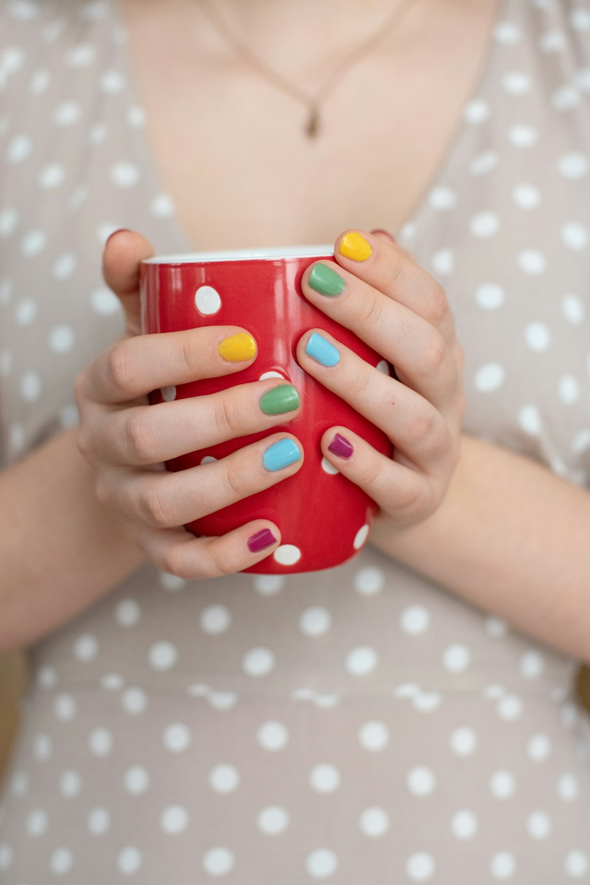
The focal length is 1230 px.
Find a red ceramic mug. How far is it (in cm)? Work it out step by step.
Location: (275, 330)
Edge pixels: (217, 253), (331, 566)
Size in the image = √((331 − 217)² + (566 − 253)²) = 333 px
Actual size ≈ 11.3 cm
Distance from the camera = focal length × actual size ÷ size in the image = 1230 × 11.3 ÷ 333 = 41.7 cm
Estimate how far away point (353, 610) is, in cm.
57.6
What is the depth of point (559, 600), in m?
0.55
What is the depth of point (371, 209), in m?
0.61
